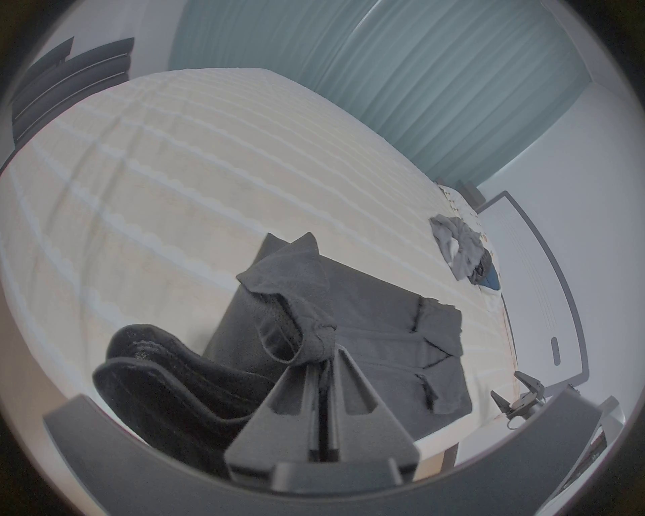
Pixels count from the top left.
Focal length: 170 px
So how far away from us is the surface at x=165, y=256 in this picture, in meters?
0.130 m, roughly.
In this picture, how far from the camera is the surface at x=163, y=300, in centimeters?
It's 11.4 cm away.
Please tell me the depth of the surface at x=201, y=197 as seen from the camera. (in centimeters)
About 17.7 cm from the camera.
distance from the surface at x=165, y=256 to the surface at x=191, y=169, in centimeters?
Close to 13.2 cm.
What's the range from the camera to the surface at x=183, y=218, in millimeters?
Approximately 156 mm.
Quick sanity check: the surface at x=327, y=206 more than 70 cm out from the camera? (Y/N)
N
